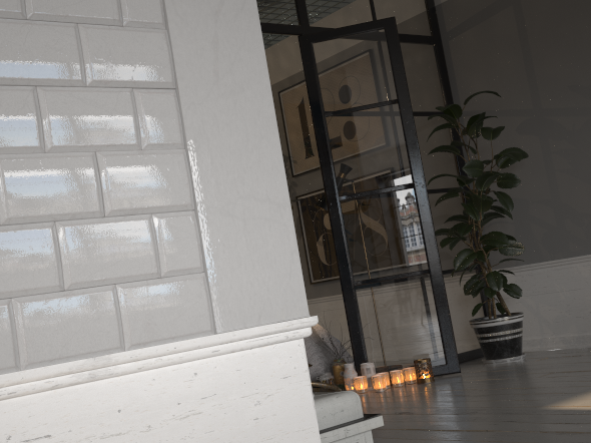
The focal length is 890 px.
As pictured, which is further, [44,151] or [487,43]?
[487,43]

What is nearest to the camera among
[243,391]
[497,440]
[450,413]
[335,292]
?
[243,391]

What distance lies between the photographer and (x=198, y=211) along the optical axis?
5.55 feet

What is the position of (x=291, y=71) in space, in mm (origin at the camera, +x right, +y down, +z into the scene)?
(-33, -1365, 8049)

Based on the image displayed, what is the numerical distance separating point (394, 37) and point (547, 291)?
2.03 m

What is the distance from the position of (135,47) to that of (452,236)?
4502mm

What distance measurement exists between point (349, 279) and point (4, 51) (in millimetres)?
4295

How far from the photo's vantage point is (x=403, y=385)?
17.7 ft

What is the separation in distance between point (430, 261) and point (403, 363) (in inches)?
26.1

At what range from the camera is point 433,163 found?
6.39m

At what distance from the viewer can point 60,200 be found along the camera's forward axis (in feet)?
4.98

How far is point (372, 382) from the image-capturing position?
5458 millimetres

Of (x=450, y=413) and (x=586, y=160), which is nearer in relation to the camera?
(x=450, y=413)

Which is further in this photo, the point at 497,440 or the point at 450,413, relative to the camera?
the point at 450,413

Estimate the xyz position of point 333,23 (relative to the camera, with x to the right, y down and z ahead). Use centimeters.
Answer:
(25, -135, 601)

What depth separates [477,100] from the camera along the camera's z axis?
6468 mm

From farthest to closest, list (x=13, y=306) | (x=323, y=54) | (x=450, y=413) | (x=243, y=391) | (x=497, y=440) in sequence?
(x=323, y=54) → (x=450, y=413) → (x=497, y=440) → (x=243, y=391) → (x=13, y=306)

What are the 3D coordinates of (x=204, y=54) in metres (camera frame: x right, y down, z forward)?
(-0.18, -0.33, 1.77)

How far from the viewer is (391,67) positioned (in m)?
5.73

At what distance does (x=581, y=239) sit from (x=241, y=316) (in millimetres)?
4639

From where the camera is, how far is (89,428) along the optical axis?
1.51 m

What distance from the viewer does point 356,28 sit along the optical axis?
18.9ft

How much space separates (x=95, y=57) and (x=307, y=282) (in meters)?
6.58
